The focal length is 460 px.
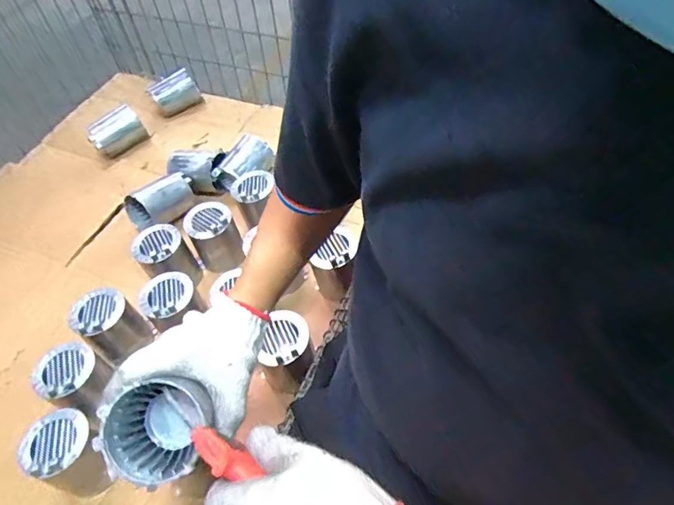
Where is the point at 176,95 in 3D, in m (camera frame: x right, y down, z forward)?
(-0.449, -0.441, 1.298)

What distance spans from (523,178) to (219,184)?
0.913 meters

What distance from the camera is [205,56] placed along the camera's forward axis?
50.82 inches

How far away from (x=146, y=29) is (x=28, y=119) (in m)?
0.410

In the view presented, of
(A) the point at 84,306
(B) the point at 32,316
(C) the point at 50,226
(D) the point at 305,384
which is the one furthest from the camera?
(C) the point at 50,226

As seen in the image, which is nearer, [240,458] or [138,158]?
[240,458]

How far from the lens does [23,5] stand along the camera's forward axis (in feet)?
3.719

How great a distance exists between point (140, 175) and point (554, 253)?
1.132m

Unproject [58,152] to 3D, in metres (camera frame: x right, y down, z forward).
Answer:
(-0.707, -0.254, 1.184)

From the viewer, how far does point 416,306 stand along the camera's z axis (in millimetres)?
283

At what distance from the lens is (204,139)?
48.40 inches

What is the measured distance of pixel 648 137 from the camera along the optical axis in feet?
0.581

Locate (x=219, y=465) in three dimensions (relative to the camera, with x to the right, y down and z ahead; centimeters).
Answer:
(-8.7, 15.8, 34.2)

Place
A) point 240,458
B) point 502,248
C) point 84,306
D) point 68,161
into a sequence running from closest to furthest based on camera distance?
point 502,248 < point 240,458 < point 84,306 < point 68,161

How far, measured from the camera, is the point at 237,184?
91.6 cm

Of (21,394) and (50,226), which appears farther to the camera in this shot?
(50,226)

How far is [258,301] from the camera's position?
1.619 ft

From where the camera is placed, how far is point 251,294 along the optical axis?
490mm

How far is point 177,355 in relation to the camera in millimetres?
456

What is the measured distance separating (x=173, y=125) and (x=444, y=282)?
1.204 m

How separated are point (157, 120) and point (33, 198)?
376mm

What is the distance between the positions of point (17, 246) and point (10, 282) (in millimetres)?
100
